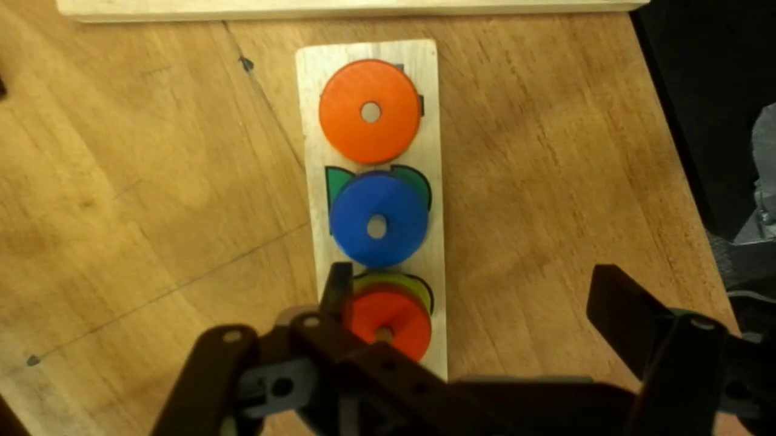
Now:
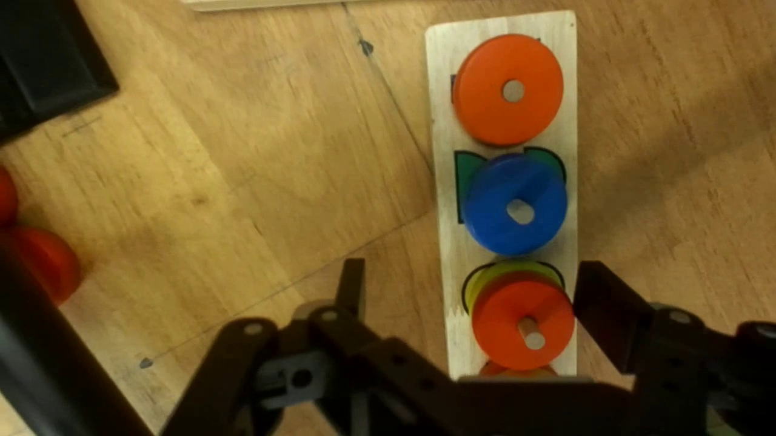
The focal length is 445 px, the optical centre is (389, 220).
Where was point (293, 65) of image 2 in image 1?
[177, 78]
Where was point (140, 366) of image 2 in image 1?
[28, 363]
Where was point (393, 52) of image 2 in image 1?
[272, 70]
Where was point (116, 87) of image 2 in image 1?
[4, 91]
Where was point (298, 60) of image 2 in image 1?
[181, 73]
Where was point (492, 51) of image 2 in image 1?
[352, 74]
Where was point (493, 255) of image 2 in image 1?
[363, 267]
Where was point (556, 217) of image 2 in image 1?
[418, 232]
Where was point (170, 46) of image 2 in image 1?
[57, 54]
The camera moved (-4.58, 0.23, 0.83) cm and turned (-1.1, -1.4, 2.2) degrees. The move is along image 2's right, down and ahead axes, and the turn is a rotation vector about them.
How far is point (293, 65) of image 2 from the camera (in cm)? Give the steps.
In image 1: (177, 78)
Lens distortion: small
Corrected for the turn = (177, 78) rotated by (1.1, 1.4, -2.2) degrees = (184, 78)
Parallax in x = 184 - 293 = -109 px
Pixels from centre = 184 - 389 = -205 px
Depth = (focal length × move right - pixels from centre × move ahead) / parallax = (445 × (-4.58) - (-205) × 0.83) / (-109) = (-2038.1 - (-170.15)) / (-109) = -1867.95 / (-109) = 17.1 cm
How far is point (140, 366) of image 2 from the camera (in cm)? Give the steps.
In image 1: (28, 363)
Lens distortion: small
Corrected for the turn = (28, 363) rotated by (1.1, 1.4, -2.2) degrees = (53, 364)
Parallax in x = 53 - 140 = -87 px
Pixels from centre = 53 - 389 = -336 px
Depth = (focal length × move right - pixels from centre × move ahead) / parallax = (445 × (-4.58) - (-336) × 0.83) / (-87) = (-2038.1 - (-278.88)) / (-87) = -1759.22 / (-87) = 20.2 cm
